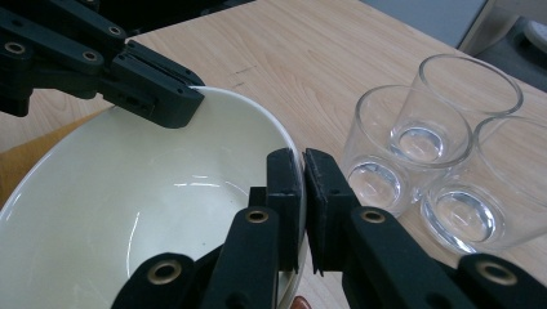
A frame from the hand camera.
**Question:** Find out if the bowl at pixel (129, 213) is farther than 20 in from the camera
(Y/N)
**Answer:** N

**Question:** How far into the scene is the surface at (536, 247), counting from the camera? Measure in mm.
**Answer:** Close to 219 mm.

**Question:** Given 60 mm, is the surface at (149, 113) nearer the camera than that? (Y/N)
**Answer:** N

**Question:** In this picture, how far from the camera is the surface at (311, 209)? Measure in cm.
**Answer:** About 8.0 cm from the camera.

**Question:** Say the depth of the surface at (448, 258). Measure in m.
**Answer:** Its depth is about 0.210 m.

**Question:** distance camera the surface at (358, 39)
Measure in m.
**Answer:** It's 0.403 m away.

